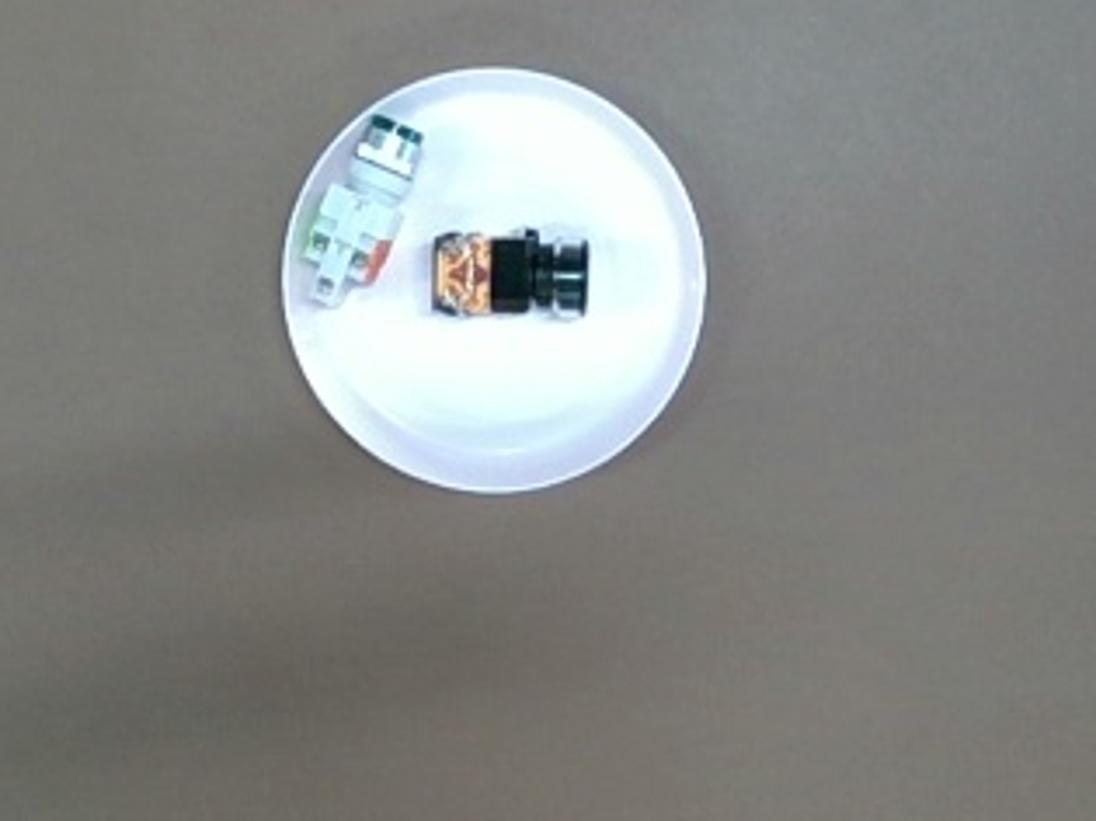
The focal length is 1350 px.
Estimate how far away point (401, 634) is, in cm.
62.4
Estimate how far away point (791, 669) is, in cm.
62.3
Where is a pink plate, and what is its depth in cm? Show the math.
Pixel: (509, 419)
Endpoints: (280, 281), (704, 281)
Size in pixels = 704 − 280 = 424 px
Real size ≈ 18.5 cm
Depth = focal length × real size ÷ size in pixels = 1350 × 18.5 ÷ 424 = 58.9 cm
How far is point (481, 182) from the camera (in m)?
0.596
